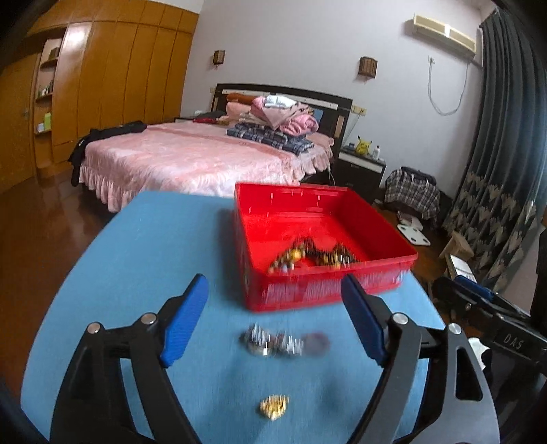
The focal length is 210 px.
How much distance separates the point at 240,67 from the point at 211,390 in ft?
10.640

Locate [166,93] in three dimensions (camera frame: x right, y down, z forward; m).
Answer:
(-1.782, -2.143, 2.608)

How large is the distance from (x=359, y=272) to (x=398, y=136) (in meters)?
2.328

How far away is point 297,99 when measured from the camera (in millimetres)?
2185

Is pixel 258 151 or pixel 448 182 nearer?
pixel 258 151

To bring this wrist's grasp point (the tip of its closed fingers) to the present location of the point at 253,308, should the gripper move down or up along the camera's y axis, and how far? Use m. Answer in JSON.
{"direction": "down", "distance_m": 0.058}

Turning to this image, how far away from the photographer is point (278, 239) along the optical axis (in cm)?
35.7

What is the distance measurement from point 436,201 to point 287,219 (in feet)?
6.897

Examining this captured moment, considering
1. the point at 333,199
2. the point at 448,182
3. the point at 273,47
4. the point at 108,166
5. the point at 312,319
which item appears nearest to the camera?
the point at 312,319

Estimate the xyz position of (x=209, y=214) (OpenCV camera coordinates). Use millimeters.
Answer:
(-123, -18, 383)

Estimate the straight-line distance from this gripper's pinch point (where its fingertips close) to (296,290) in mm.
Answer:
91

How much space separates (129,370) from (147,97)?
3.546 meters

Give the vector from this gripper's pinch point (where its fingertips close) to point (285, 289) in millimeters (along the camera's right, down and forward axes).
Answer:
(11, 31, 76)

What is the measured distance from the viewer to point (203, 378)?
144 mm

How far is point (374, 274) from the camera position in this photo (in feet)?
0.774

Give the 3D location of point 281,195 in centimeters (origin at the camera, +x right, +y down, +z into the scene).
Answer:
(1.3, -5.6, 40.1)

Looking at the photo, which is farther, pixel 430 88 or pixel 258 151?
pixel 430 88

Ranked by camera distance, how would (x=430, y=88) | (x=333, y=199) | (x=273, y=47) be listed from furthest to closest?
(x=273, y=47) > (x=430, y=88) > (x=333, y=199)

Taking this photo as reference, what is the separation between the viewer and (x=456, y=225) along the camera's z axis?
1.480m

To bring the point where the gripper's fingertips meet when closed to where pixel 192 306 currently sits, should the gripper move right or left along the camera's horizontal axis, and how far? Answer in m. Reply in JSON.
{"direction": "left", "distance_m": 0.040}

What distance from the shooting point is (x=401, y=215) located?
1.874 metres

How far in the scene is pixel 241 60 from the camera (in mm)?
2266

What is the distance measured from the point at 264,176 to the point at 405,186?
1581 millimetres

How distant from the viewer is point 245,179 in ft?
2.911

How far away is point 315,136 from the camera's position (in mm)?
2027

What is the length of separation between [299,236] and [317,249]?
6.2 cm

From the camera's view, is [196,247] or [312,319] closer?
[312,319]
